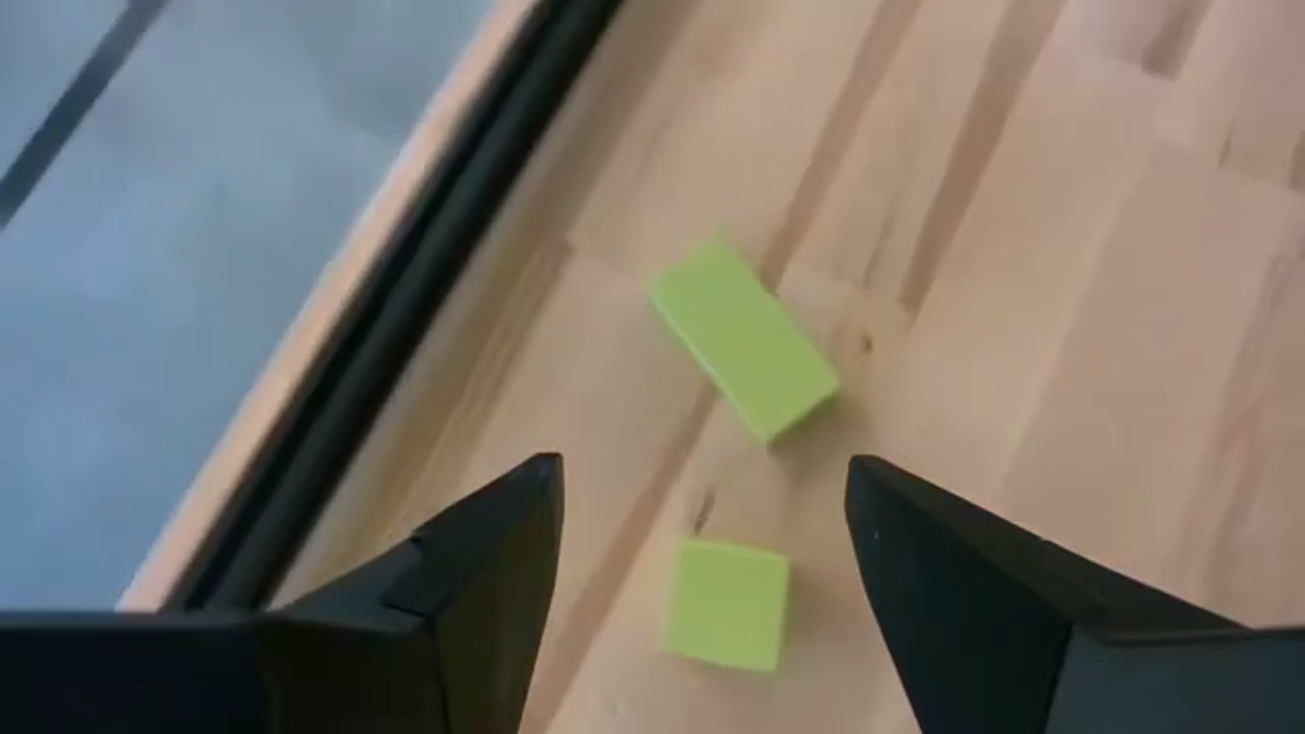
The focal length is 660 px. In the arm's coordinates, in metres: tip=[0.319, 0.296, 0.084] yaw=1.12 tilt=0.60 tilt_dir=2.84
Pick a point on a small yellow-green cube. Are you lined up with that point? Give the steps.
Small yellow-green cube: pixel (728, 604)
Spot straight below the gripper: (724, 509)
Error right in the picture ≈ 0.001 m
Error up in the picture ≈ -0.025 m
Picture right, in the arm's axes = (cos(yaw), sin(yaw)) = (cos(1.12), sin(1.12)) = (0.436, 0.900)
Picture up, in the arm's axes = (-sin(yaw), cos(yaw)) = (-0.900, 0.436)
Move = error right · picture right + error up · picture up = 0.001 · (0.436, 0.900) + (-0.025) · (-0.900, 0.436) = (0.023, -0.010) m
Target = tip + move = (0.319, 0.296) + (0.023, -0.010) = (0.342, 0.286) m
Length of the move = √(0.023² + (-0.010)²) = 0.025 m
Lined up (within 0.02 m)? 0.025 ≥ 0.02, so no
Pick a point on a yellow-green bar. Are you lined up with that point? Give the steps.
Yellow-green bar: pixel (743, 368)
Spot straight below the gripper: (724, 509)
Error right in the picture ≈ 0.007 m
Error up in the picture ≈ 0.041 m
Picture right, in the arm's axes = (cos(yaw), sin(yaw)) = (cos(1.12), sin(1.12)) = (0.436, 0.900)
Picture up, in the arm's axes = (-sin(yaw), cos(yaw)) = (-0.900, 0.436)
Move = error right · picture right + error up · picture up = 0.007 · (0.436, 0.900) + 0.041 · (-0.900, 0.436) = (-0.034, 0.024) m
Target = tip + move = (0.319, 0.296) + (-0.034, 0.024) = (0.285, 0.320) m
Length of the move = √((-0.034)² + 0.024²) = 0.042 m
Lined up (within 0.02 m)? 0.042 ≥ 0.02, so no
